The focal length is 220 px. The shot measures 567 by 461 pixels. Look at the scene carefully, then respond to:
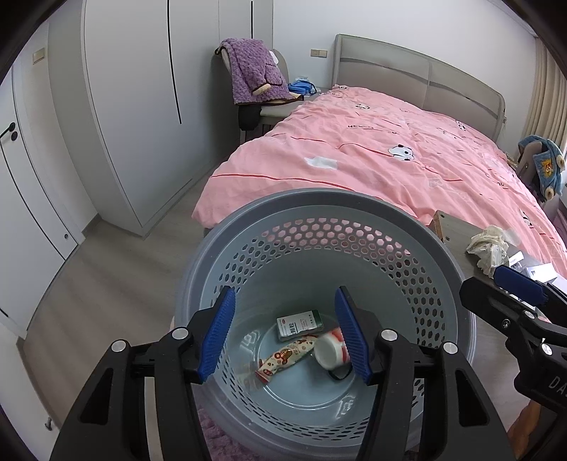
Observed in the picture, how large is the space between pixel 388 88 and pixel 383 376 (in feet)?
7.369

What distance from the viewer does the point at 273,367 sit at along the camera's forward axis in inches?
12.12

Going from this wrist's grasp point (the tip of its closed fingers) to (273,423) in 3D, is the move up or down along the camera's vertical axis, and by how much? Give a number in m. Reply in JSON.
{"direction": "down", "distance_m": 0.107}

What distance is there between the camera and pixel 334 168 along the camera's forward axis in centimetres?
45.8

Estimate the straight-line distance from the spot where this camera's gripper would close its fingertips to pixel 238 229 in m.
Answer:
0.101

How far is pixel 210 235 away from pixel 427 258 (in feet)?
0.737

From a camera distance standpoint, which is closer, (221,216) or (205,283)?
(205,283)

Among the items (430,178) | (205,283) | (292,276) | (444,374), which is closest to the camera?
(444,374)

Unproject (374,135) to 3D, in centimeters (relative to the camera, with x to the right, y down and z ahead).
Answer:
(31.4, -37.3, 65.3)

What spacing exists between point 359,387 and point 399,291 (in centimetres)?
18.9

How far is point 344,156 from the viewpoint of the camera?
497 millimetres

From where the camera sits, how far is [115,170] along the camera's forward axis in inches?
29.23

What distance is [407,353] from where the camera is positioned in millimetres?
62

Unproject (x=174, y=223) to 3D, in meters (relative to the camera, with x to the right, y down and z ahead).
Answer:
(-0.634, -0.107, 1.140)

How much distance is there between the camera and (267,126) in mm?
1267

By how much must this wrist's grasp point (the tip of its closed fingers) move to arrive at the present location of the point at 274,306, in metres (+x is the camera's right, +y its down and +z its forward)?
(-0.018, 0.073, 0.227)

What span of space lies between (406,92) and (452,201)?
5.889 feet

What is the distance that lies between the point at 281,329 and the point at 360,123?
0.794 metres

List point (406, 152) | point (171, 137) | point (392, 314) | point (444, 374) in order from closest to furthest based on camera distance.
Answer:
1. point (444, 374)
2. point (392, 314)
3. point (406, 152)
4. point (171, 137)

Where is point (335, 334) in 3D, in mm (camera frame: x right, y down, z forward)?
(77, 141, 305)

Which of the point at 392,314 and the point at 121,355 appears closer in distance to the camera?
the point at 121,355

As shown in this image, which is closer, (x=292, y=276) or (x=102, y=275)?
(x=292, y=276)

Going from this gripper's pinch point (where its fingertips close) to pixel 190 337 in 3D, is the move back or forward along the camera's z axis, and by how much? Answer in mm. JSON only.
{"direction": "back", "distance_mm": 58}

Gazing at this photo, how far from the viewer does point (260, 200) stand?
0.718 feet

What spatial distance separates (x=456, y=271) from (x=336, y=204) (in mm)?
156

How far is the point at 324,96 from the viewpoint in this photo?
1.177 meters

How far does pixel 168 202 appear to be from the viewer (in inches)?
46.63
